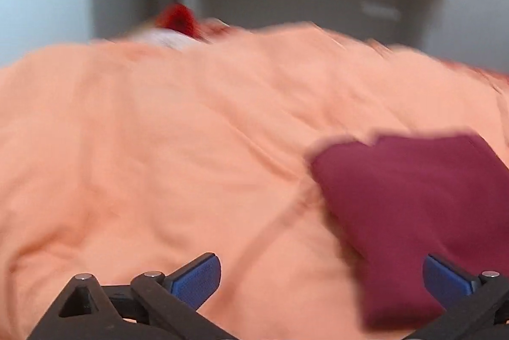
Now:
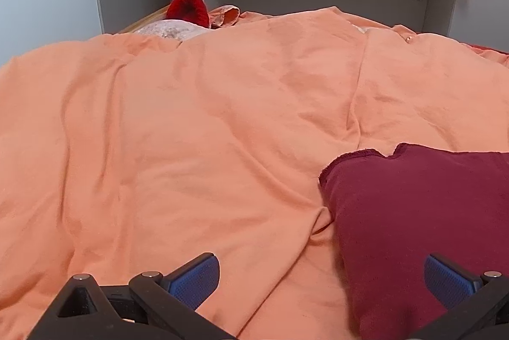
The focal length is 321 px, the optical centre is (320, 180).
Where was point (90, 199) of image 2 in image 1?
[106, 173]
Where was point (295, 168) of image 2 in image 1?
[285, 153]
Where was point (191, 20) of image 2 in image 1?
[180, 31]
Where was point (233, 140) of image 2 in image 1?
[233, 129]
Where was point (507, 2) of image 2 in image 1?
[480, 20]
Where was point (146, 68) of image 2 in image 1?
[148, 71]
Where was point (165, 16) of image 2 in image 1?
[155, 26]
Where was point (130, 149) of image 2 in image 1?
[142, 133]
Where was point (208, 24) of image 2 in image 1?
[197, 37]
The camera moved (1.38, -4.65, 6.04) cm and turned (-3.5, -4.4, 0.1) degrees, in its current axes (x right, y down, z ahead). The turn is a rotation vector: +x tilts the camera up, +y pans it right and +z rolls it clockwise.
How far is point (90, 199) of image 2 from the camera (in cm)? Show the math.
Same point in image 1: (106, 173)
Lens distortion: too large to triangulate
Estimated depth ~ 26.0 cm
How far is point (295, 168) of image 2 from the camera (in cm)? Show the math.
Same point in image 1: (285, 153)
Lens distortion: small
Without the rotation = (285, 153) rotated by (3.5, 4.4, -0.1) degrees = (310, 133)
Disparity in y = 133 - 168 = -35 px
Pixels from centre = 133 - 180 = -47 px
Depth = (focal length * move down - pixels from centre * move ahead) / disparity = (321 * (-4.65) - (-47) * 6.04) / (-35) = (-1492.65 - (-283.88)) / (-35) = -1208.77 / (-35) = 34.5 cm
